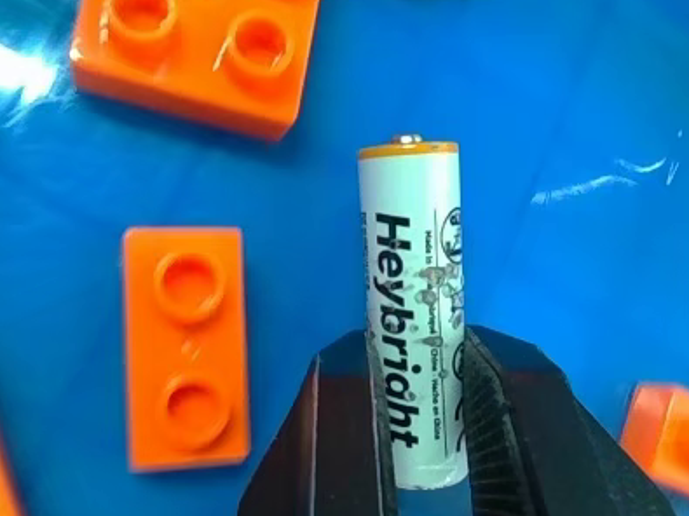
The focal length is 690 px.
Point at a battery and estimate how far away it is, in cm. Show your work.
Pixel: (409, 176)
Edge pixels: (407, 134), (422, 488)
Size in pixels = sqrt((422 - 407)**2 + (488 - 134)**2) = 354 px
Physical size ~ 5.0 cm
Distance = focal length * physical size / size in pixels = 690 * 5.0 / 354 = 9.7 cm
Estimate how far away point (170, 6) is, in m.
0.097
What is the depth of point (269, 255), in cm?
11.3
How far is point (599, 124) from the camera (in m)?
0.141
